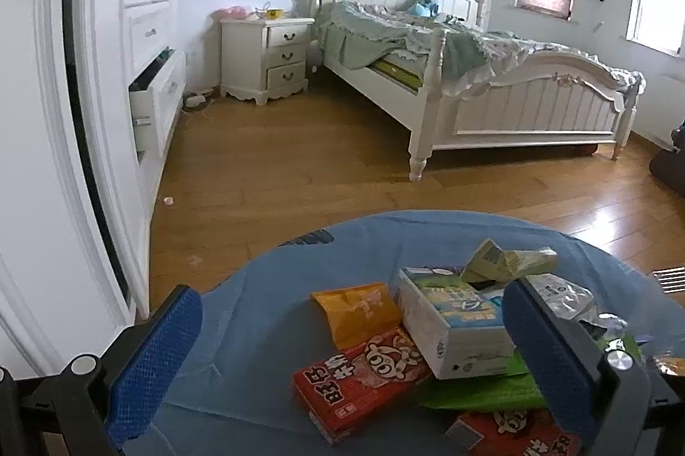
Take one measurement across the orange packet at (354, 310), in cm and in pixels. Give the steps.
Real size ≈ 5.4 cm
Edge pixels: (327, 322), (390, 296)
Size in pixels = √((390 − 327)² + (322 − 296)²) = 68 px
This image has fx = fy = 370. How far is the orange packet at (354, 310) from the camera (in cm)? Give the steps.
Distance = focal length × real size / size in pixels = 370 × 5.4 / 68 = 29.4 cm
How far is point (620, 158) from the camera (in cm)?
247.9
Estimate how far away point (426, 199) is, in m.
1.628
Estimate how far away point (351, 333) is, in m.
0.265
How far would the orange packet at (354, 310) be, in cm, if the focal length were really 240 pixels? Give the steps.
Distance = focal length × real size / size in pixels = 240 × 5.4 / 68 = 19.1 cm
